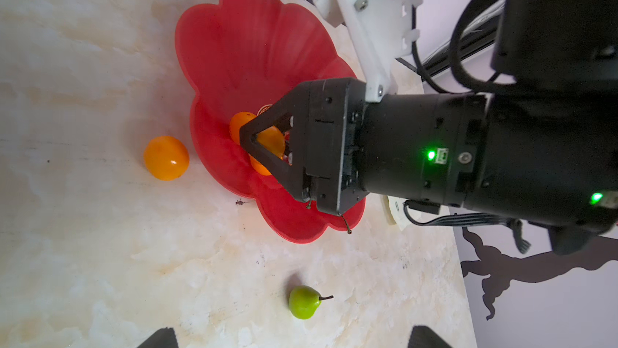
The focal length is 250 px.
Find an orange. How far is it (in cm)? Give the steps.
Pixel: (166, 156)
Opposite edges: (146, 167), (185, 148)
Size in the image = sqrt((185 - 146)^2 + (167 - 148)^2) = 43 px
Real size ≈ 3.1 cm
Distance from the camera = focal length * real size / size in the image = 250 * 3.1 / 43 = 18.0 cm
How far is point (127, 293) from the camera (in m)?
0.179
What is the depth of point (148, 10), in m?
0.223
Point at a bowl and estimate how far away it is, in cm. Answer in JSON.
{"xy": [254, 45], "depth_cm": 26.3}
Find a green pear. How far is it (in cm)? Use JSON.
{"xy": [305, 299], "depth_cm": 24.9}
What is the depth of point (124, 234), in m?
0.183
